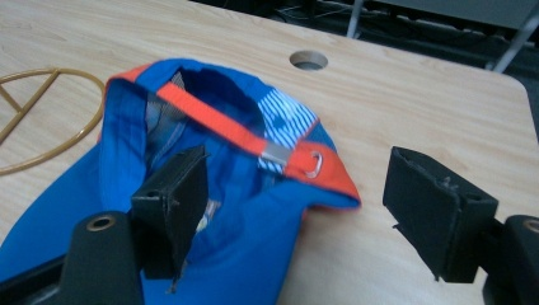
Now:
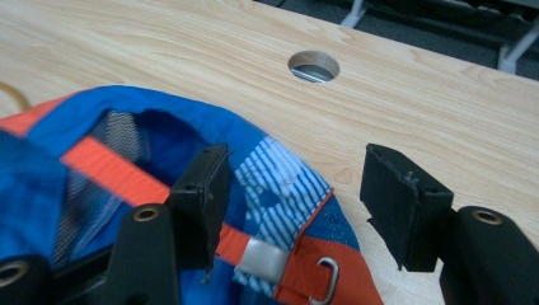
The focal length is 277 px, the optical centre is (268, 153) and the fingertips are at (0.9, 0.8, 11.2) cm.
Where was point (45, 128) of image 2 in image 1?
[145, 77]
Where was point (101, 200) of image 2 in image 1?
[170, 128]
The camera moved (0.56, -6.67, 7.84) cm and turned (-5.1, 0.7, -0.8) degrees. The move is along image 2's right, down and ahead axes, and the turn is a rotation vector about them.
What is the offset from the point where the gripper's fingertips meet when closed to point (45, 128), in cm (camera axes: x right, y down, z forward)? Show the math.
Match in image 1: (145, 77)
Lens distortion: small
With the camera's turn undone = (145, 77) rotated by (5.1, -0.7, 0.8) degrees = (138, 47)
Disparity in x = 138 − 45 = 93 px
Pixels from centre = 138 − 268 = -130 px
Depth = (focal length × move right − pixels from centre × move ahead) / disparity = (277 × 0.56 − (-130) × 7.84) / 93 = (155.12 − (-1019.2)) / 93 = 1174.32 / 93 = 12.6 cm
Right of the camera ≈ -10.3 cm
Down from the camera ≈ -1.1 cm
Offset = (right, down, depth) − fingertips = (-10.3, -1.1, 12.6) − (0.9, 0.8, 11.2) = (-11.2, -1.9, 1.4) cm
Between the fingers? no
